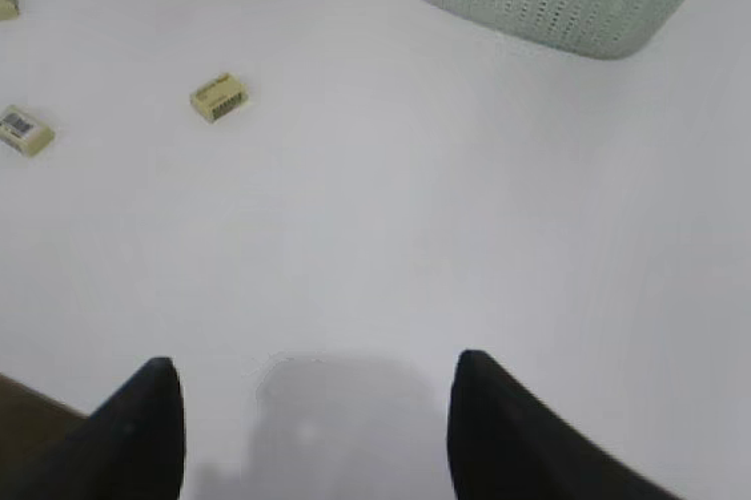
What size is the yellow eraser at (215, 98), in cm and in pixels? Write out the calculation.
Physical size ≈ 3.5 cm
Endpoints: (198, 110), (241, 82)
Size in pixels = sqrt((241 - 198)^2 + (110 - 82)^2) = 51 px
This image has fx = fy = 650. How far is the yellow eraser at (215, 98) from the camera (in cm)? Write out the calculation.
Depth = focal length * physical size / size in pixels = 650 * 3.5 / 51 = 44.6 cm
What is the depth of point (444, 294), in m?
0.367
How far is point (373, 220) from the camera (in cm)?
39.1
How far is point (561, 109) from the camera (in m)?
0.437
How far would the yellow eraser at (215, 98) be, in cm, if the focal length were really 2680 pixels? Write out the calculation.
Depth = focal length * physical size / size in pixels = 2680 * 3.5 / 51 = 183.9 cm
